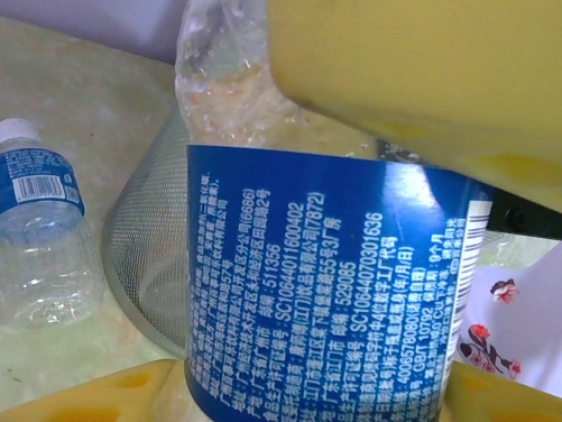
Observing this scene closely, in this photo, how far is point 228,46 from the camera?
0.073m

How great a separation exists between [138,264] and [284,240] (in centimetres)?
30.4

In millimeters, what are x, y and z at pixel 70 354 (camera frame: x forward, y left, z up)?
(318, 151, -103)

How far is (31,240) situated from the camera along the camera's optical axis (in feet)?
1.000

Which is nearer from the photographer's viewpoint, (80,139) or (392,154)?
(392,154)

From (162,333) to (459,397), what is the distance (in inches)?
12.47

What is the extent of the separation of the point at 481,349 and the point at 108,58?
0.723 metres

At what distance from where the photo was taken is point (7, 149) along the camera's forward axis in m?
0.322

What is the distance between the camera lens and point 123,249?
0.353 meters

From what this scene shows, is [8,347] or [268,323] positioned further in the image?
[8,347]

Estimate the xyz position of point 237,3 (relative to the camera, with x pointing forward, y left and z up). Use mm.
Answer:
(74, 7, 34)

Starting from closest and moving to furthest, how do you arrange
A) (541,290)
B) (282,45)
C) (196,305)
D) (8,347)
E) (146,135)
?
(282,45) < (196,305) < (8,347) < (146,135) < (541,290)

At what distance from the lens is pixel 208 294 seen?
67 mm

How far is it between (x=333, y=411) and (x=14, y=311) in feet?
0.988

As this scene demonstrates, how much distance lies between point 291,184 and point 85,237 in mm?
306

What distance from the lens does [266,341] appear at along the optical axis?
62mm

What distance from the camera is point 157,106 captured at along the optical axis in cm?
55.0

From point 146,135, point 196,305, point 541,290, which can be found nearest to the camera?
point 196,305

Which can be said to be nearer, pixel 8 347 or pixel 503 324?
pixel 8 347

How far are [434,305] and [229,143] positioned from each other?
3.8cm

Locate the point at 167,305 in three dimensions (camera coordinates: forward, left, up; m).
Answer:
(0.331, 0.084, -0.071)

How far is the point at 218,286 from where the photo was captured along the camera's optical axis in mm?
65

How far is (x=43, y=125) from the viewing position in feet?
1.375
